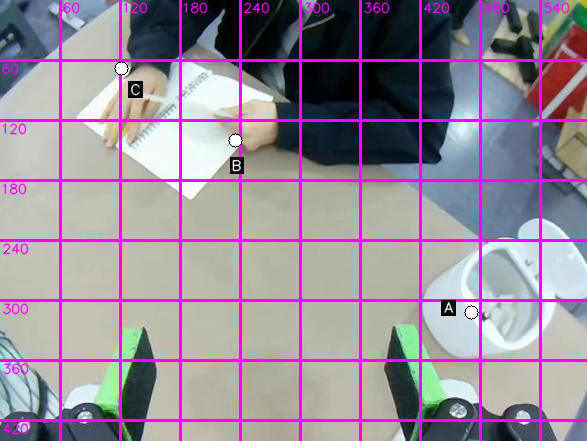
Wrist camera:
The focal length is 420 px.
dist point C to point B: 0.280 metres
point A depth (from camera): 0.454 metres
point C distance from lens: 0.709 metres
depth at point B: 0.666 metres
